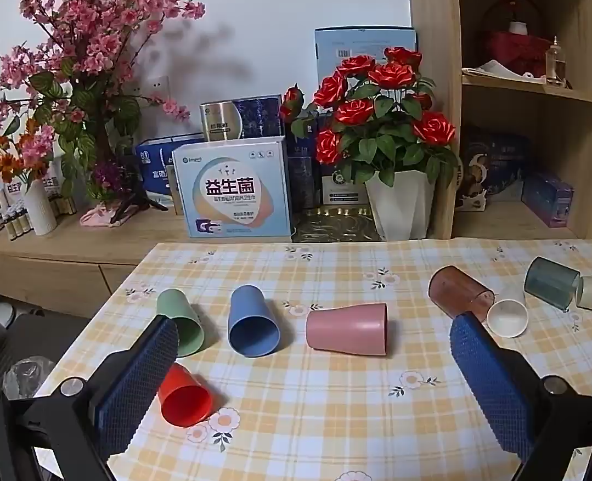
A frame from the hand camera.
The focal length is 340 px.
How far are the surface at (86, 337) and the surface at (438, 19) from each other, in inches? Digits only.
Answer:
35.3
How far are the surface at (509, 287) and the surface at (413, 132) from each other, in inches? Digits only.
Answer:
13.1
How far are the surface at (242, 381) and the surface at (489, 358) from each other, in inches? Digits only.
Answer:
15.2
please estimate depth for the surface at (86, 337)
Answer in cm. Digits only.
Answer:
49.0
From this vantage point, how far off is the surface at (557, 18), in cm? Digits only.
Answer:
55.4
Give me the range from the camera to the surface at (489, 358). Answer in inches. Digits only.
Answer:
3.3
